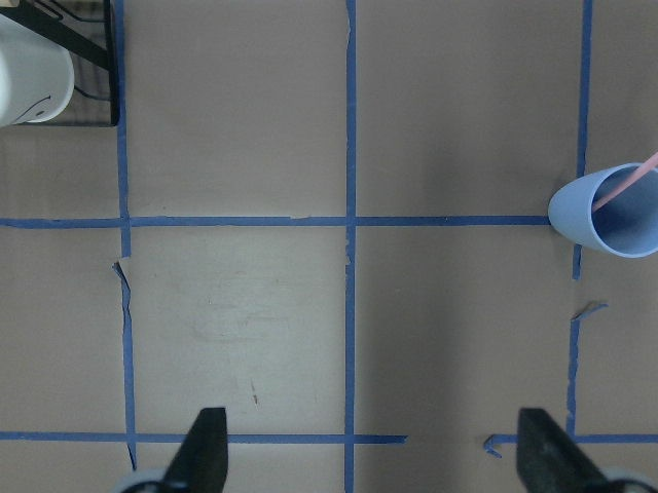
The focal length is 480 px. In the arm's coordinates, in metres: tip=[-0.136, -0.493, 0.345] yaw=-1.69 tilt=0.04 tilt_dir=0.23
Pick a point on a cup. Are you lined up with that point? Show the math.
Cup: pixel (622, 230)
Going straight down, the gripper lands at: (348, 280)
Error right in the picture ~ 0.265 m
Error up in the picture ~ 0.052 m
Picture right, in the arm's axes = (cos(yaw), sin(yaw)) = (cos(-1.69), sin(-1.69)) = (-0.119, -0.993)
Picture up, in the arm's axes = (-sin(yaw), cos(yaw)) = (0.993, -0.119)
Move = error right * picture right + error up * picture up = 0.265 * (-0.119, -0.993) + 0.052 * (0.993, -0.119) = (0.020, -0.269) m
Goal = tip + move = (-0.136, -0.493) + (0.020, -0.269) = (-0.116, -0.762) m
Distance to move = sqrt(0.020**2 + (-0.269)**2) = 0.270 m
Lined up (within 0.02 m)? 0.270 >= 0.02, so no
